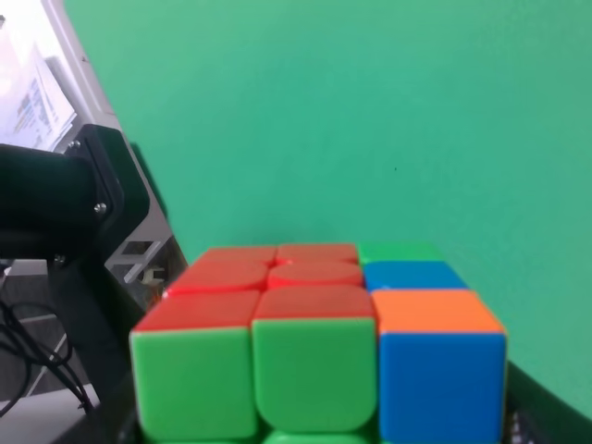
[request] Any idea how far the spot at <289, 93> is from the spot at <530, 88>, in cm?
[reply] around 16.0 centimetres
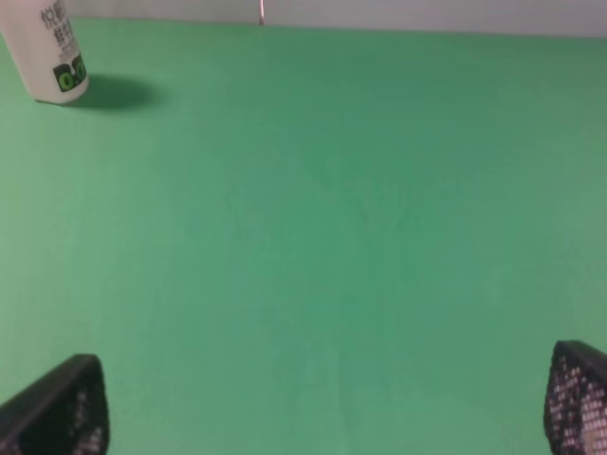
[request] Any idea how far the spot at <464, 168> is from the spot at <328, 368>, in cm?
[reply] around 23.0 centimetres
